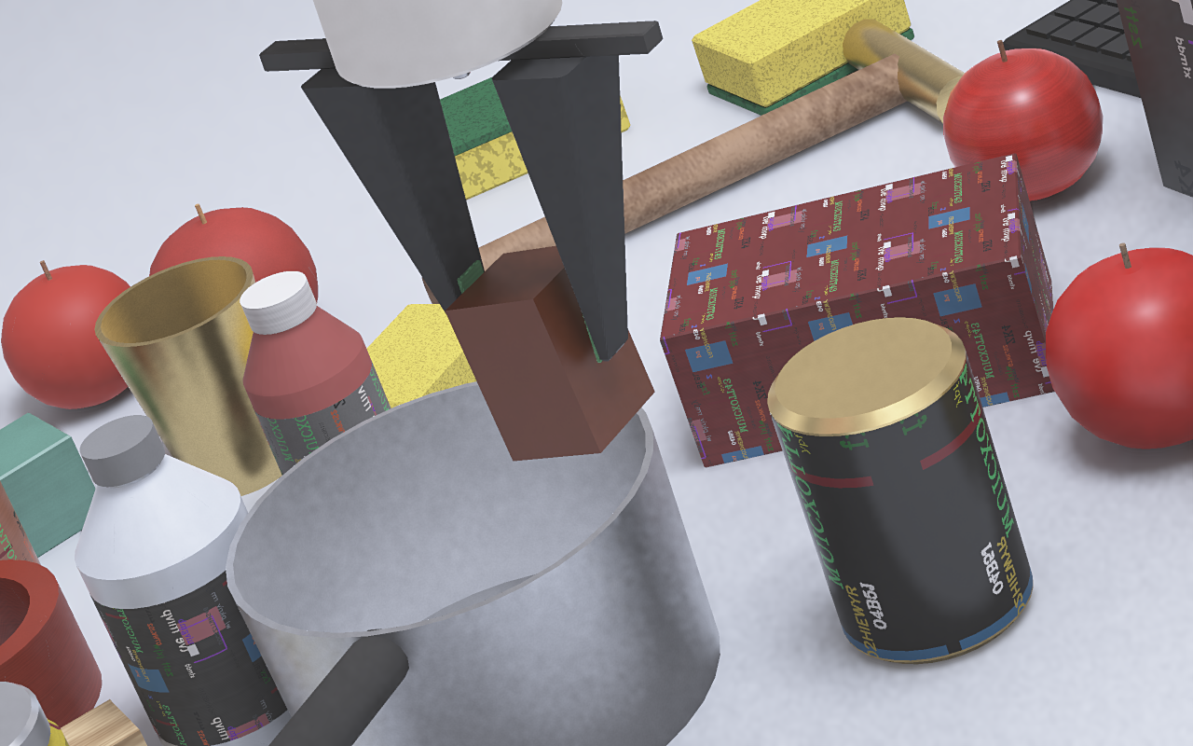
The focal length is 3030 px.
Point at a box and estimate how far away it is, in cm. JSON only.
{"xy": [851, 274], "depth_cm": 125.3}
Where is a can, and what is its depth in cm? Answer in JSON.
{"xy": [901, 490], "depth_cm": 107.6}
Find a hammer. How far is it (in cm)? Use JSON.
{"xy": [775, 131], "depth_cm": 150.6}
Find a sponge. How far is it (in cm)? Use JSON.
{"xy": [786, 48], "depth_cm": 156.1}
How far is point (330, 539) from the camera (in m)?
1.212
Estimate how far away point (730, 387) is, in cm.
126.6
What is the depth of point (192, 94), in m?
1.865
